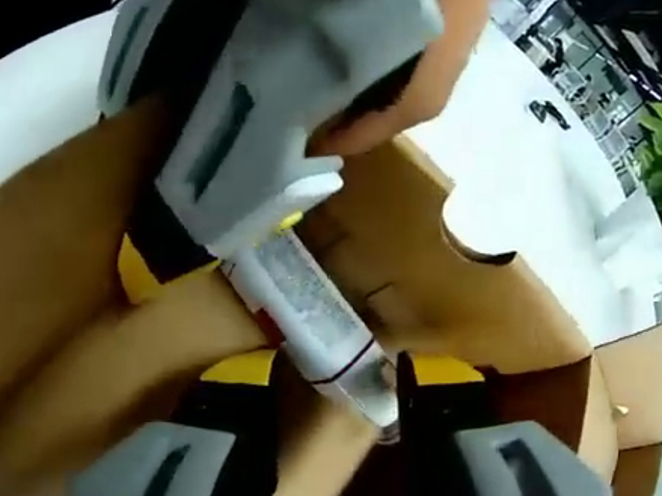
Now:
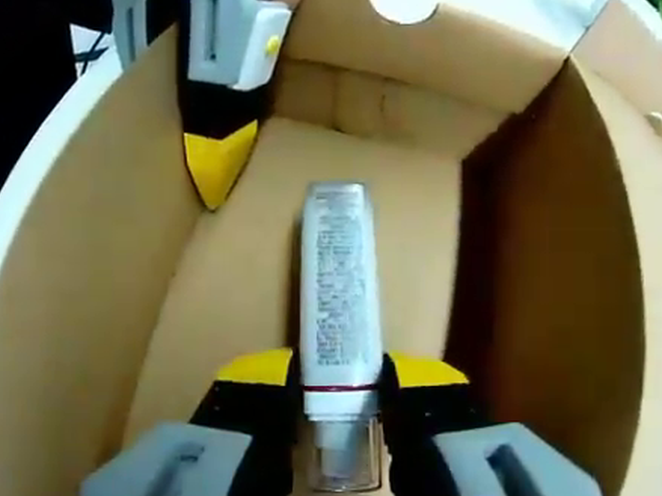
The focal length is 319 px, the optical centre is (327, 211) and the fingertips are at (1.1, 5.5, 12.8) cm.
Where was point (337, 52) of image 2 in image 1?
[359, 221]
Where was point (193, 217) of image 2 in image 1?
[106, 301]
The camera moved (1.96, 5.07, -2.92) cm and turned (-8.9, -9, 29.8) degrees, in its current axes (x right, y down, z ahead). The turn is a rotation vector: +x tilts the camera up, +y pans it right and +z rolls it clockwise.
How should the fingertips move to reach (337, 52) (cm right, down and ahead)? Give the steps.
Same point in image 1: (359, 221)
Lens distortion: too large to triangulate
Depth ≈ 13.3 cm
Right of the camera ≈ 0.5 cm
Down from the camera ≈ -7.3 cm
Offset = (right, down, depth) − fingertips = (0.5, -7.3, 13.3) − (1.1, 5.5, 12.8) = (-0.6, -12.8, 0.5) cm
Between the fingers? no
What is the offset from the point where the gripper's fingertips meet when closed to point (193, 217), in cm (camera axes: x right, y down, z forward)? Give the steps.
Same point in image 1: (106, 301)
Lens distortion: too large to triangulate
Depth ≈ 14.7 cm
Right of the camera ≈ -6.6 cm
Down from the camera ≈ 0.3 cm
Offset = (right, down, depth) − fingertips = (-6.6, 0.3, 14.7) − (1.1, 5.5, 12.8) = (-7.7, -5.2, 1.9) cm
Between the fingers? no
